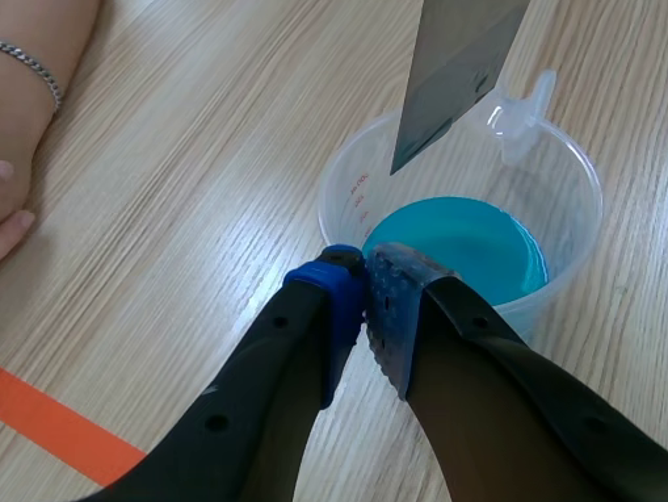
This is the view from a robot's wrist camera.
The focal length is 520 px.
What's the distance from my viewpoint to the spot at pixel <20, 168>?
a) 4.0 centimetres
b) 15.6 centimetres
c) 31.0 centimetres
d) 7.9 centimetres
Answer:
c
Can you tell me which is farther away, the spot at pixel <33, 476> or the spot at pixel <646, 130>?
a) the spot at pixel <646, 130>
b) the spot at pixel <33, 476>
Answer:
a
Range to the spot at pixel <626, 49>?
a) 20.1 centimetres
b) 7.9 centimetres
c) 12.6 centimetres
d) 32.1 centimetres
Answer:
d
